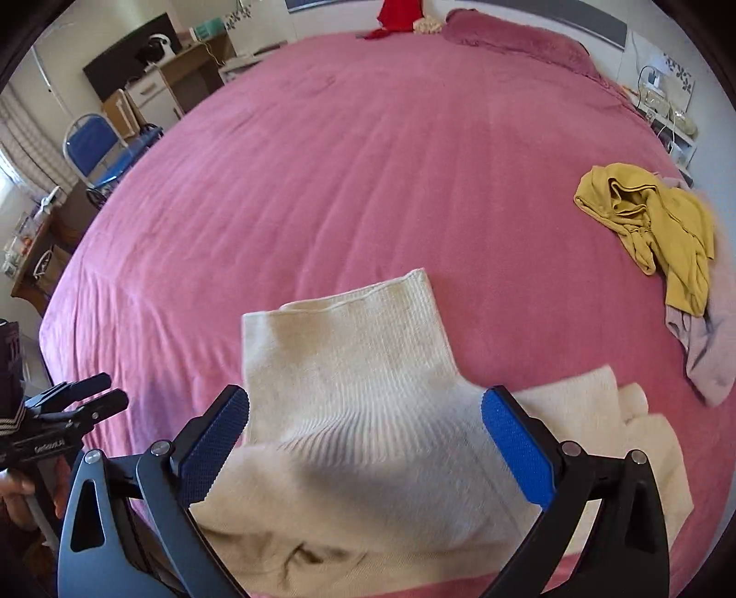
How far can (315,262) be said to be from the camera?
30.3cm

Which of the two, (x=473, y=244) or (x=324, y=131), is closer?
(x=473, y=244)

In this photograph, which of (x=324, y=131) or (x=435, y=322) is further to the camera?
(x=324, y=131)

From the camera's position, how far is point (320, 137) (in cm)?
42.0

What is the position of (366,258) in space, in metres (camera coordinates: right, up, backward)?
(0.003, 0.050, -0.295)

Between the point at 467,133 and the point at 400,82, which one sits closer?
the point at 467,133

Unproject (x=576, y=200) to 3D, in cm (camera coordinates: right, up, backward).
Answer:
(29.4, 14.5, -28.7)

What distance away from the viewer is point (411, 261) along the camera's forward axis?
0.285 metres

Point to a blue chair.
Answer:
[92, 147]

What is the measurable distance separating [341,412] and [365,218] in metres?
0.215

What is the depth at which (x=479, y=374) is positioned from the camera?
0.228 m

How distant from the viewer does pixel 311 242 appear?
1.037ft

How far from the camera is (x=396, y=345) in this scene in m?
0.248

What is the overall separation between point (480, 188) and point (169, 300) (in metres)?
0.438

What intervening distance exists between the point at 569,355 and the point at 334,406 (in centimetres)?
22.9

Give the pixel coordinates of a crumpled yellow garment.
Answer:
(652, 229)

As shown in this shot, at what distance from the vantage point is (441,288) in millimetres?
267

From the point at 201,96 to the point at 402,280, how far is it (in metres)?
2.460

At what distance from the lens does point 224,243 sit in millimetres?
343
